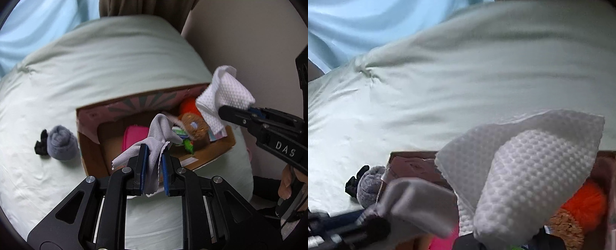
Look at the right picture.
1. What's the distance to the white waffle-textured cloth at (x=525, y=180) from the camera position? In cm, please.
9.1 cm
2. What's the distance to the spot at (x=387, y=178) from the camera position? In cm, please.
31.8 cm
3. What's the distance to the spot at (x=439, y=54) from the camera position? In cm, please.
59.1 cm
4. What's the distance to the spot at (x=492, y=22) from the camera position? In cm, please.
54.1 cm
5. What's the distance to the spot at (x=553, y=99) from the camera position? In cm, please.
38.1 cm
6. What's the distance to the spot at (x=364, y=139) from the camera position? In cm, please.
55.4 cm
